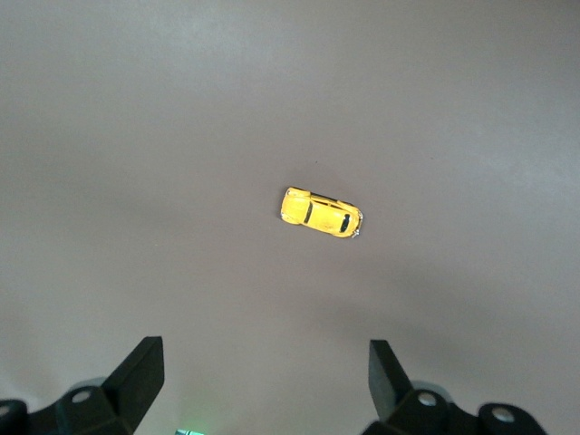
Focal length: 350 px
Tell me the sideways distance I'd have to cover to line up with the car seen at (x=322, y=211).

2.1 in right

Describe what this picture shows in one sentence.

A small yellow toy car sits on a plain grey surface, with the two black fingers of an open gripper at the bottom of the view and a bit of something teal at the bottom edge.

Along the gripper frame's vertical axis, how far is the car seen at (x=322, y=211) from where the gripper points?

1.4 in up

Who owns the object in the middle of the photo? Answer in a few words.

Can't tell from the photo.

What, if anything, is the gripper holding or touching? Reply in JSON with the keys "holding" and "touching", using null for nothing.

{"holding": null, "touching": null}

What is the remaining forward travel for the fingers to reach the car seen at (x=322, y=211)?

11.7 in

